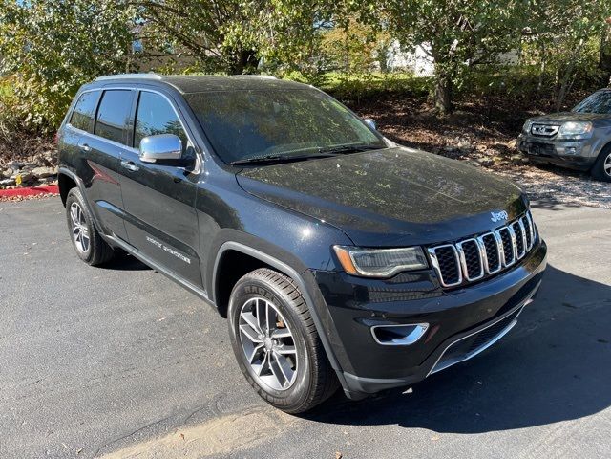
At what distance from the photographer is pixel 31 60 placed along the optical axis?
9.24m

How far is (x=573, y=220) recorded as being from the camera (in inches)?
274

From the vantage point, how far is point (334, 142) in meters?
3.95

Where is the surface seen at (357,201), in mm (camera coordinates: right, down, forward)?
(281, -152, 2873)

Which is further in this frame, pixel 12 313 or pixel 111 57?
pixel 111 57

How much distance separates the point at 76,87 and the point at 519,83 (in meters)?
11.1

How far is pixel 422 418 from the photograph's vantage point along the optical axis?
2.97 m

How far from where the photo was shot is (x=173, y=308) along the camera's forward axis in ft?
14.6

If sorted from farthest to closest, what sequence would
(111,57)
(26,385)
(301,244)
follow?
(111,57)
(26,385)
(301,244)

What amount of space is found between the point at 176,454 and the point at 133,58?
9233 millimetres

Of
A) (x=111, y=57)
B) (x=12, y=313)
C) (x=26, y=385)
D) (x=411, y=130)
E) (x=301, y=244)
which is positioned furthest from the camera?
(x=411, y=130)

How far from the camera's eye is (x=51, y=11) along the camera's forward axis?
346 inches

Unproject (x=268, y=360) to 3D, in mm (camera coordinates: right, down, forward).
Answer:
(-213, 756, 3086)

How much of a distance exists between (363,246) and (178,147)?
147cm

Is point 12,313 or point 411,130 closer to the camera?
point 12,313

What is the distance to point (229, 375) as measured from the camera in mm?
3441

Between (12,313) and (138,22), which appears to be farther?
(138,22)

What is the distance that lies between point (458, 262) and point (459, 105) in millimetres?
12561

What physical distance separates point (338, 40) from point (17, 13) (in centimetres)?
649

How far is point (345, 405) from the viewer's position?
3.11 metres

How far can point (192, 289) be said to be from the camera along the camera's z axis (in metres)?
3.68

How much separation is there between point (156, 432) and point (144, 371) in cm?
67

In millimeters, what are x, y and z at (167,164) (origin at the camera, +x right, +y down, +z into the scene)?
(-902, -421, 3475)
